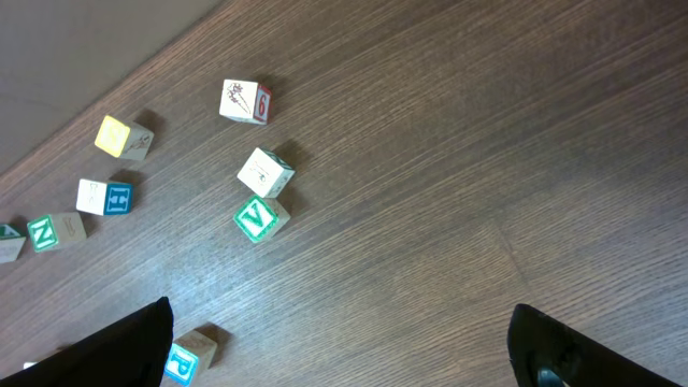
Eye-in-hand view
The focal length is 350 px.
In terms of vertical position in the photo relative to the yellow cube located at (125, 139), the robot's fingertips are further down.
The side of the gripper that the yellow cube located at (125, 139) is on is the left.
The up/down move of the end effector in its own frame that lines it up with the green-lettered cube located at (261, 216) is 6.2 centimeters down.
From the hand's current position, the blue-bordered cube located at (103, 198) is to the left.
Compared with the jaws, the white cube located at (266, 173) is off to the left.
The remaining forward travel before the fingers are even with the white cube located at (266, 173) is 18.7 centimeters.
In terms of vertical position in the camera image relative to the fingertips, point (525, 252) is further up.
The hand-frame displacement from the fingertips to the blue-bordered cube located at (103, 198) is 21.3 centimeters left, 6.2 centimeters down and 20.6 centimeters forward.
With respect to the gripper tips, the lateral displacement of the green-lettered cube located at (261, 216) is 6.4 centimeters left.
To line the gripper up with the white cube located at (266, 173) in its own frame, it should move 6.1 centimeters left and 3.1 centimeters down.
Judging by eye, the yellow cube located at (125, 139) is 30.4 centimeters from the camera.
